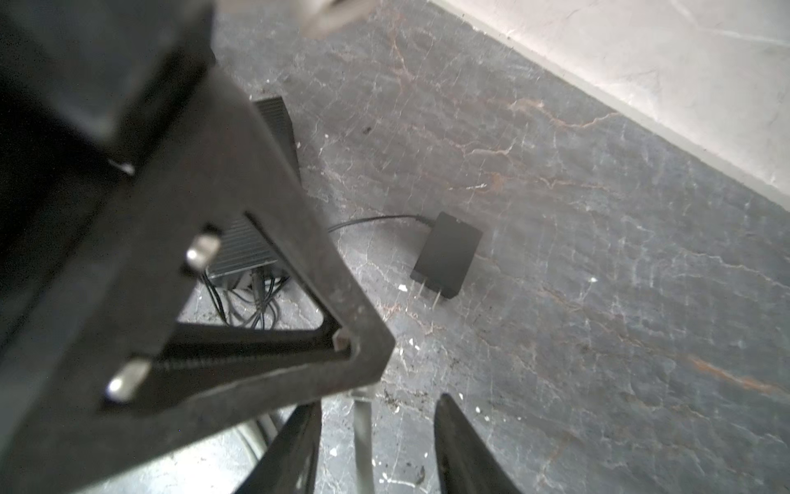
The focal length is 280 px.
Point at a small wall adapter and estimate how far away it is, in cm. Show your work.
Pixel: (440, 270)
Edge pixels: (424, 245), (469, 266)
Size in the image = sqrt((469 - 424)^2 + (266 - 245)^2) = 50 px
Actual size: about 3.5 cm
Distance from the camera = focal length * actual size / size in the image = 280 * 3.5 / 50 = 19.6 cm
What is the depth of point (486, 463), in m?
0.062
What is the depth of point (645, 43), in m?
0.254
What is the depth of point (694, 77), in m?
0.250
